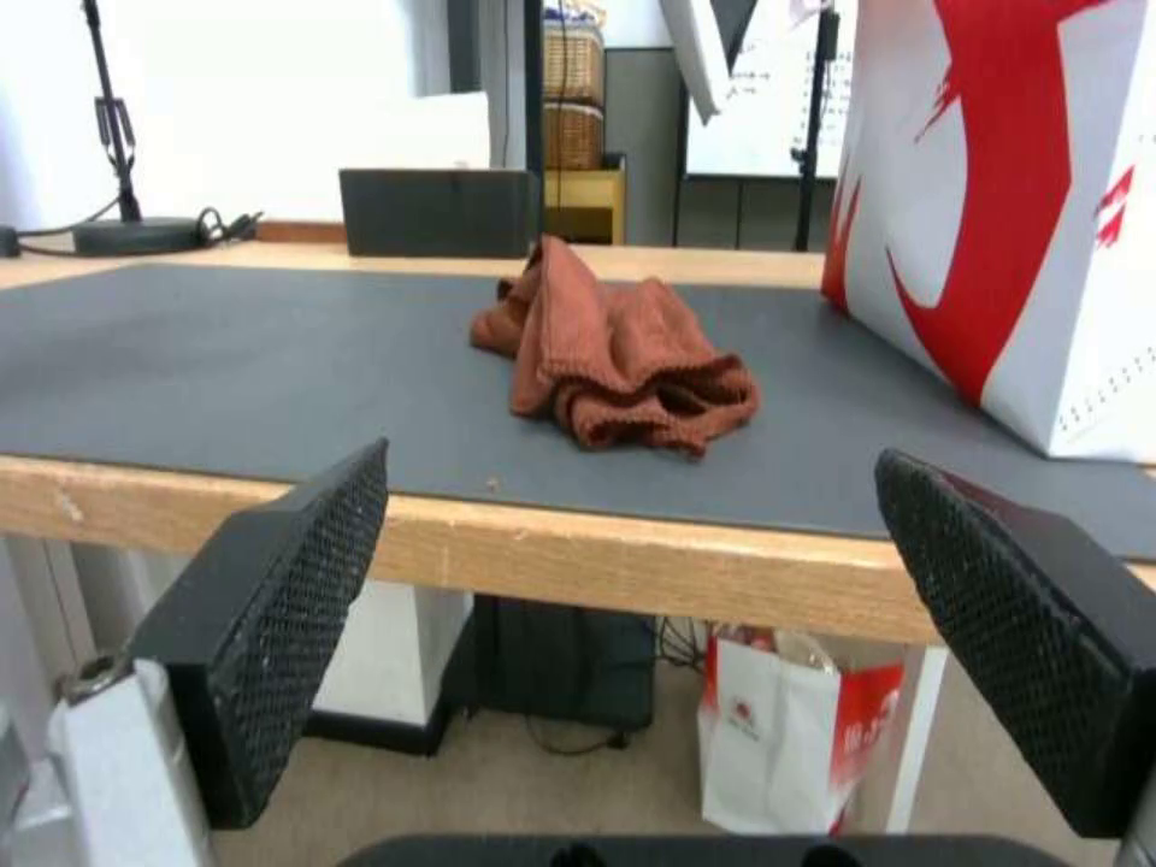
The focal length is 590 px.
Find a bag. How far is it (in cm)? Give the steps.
Position in the image: (792, 726)
Endpoints: (699, 723), (873, 749)
Size in the image = √((873 - 699)² + (749 - 723)²) = 176 px
Physical size ≈ 27.5 cm
Distance from the camera = focal length · physical size / size in the image = 590 · 27.5 / 176 = 92.2 cm
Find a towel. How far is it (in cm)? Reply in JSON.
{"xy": [615, 359], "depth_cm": 27.2}
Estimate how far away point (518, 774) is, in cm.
107.3
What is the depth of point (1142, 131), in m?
0.21
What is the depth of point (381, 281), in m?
0.56
